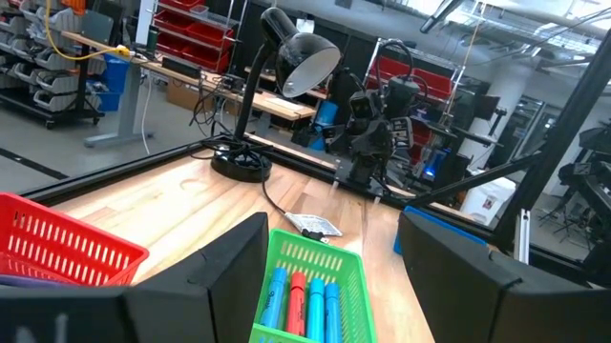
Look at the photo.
How far am I from the red marker located at (296, 320), measured at the fingertips? Report lengths in m. Return JSON. Answer: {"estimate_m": 0.227}
How far must you still advance to be level with the bright blue marker located at (331, 291)? Report lengths in m. Return JSON. Answer: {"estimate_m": 0.193}
